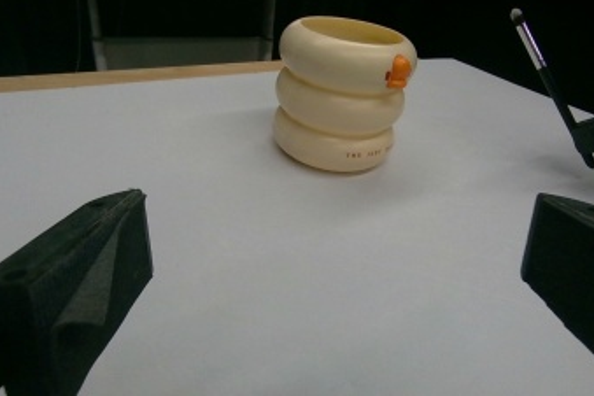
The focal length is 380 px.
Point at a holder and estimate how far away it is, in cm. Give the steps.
Location: (342, 95)
Endpoints: (275, 88), (404, 102)
Size in pixels = √((404 - 275)² + (102 - 88)²) = 130 px
Real size ≈ 9.8 cm
Distance from the camera = focal length · real size / size in pixels = 380 · 9.8 / 130 = 28.6 cm
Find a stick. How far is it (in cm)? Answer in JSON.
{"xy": [544, 70], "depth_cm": 31.5}
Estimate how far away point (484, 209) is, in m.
0.289
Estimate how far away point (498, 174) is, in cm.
34.0
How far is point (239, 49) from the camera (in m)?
1.832
